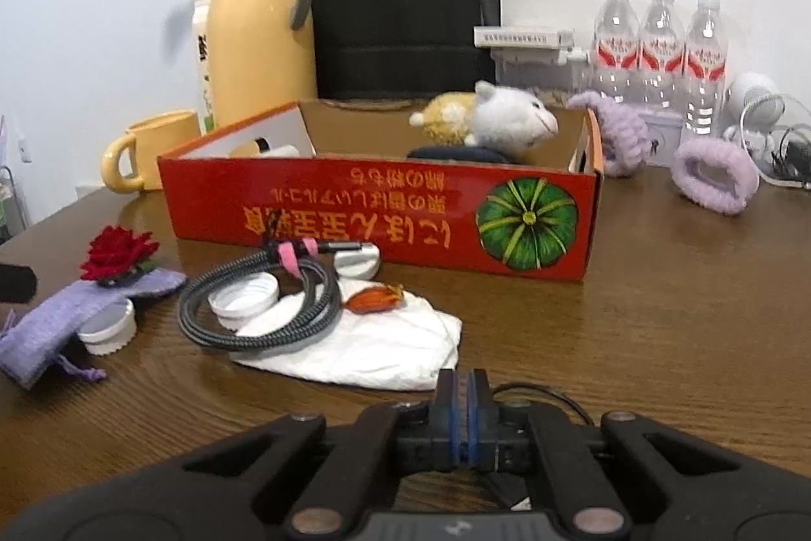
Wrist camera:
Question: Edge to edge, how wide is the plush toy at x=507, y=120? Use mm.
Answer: 46

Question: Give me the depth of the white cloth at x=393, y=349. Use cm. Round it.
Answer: 21

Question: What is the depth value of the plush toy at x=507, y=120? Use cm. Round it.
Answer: 32

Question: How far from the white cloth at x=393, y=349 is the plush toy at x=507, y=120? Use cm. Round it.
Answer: 19

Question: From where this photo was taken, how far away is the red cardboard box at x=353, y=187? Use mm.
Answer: 290

